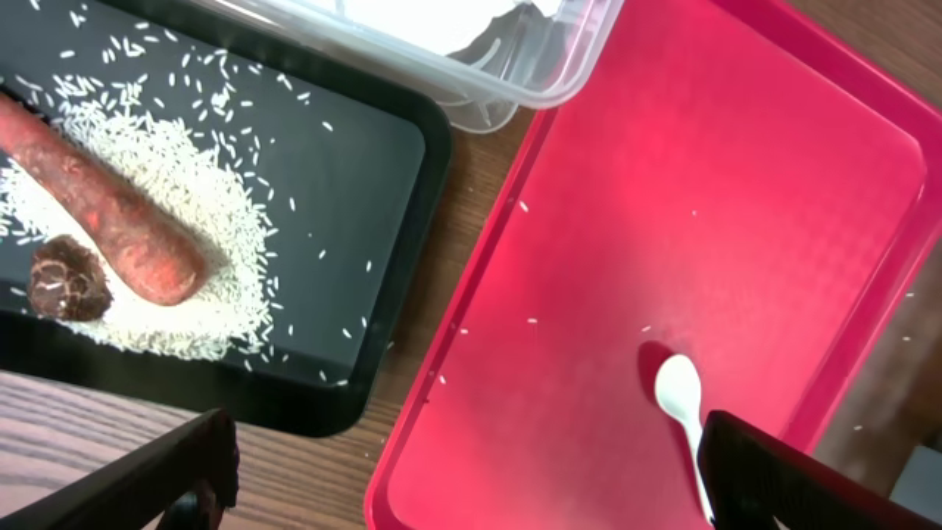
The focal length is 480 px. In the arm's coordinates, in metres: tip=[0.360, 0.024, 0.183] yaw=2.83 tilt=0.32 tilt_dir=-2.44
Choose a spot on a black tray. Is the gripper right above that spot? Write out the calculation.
Black tray: at (355, 164)
Going straight down, the gripper lands at: (415, 267)
Error right in the picture ≈ -0.032 m
Error up in the picture ≈ 0.057 m
Picture right, in the arm's axes = (cos(yaw), sin(yaw)) = (cos(2.83), sin(2.83)) = (-0.952, 0.307)
Picture up, in the arm's axes = (-sin(yaw), cos(yaw)) = (-0.307, -0.952)
Move = error right · picture right + error up · picture up = -0.032 · (-0.952, 0.307) + 0.057 · (-0.307, -0.952) = (0.013, -0.064) m
Goal = tip + move = (0.360, 0.024) + (0.013, -0.064) = (0.373, -0.040) m
Distance to move = √(0.013² + (-0.064)²) = 0.065 m
Lined up (within 0.02 m)? 0.065 ≥ 0.02, so no
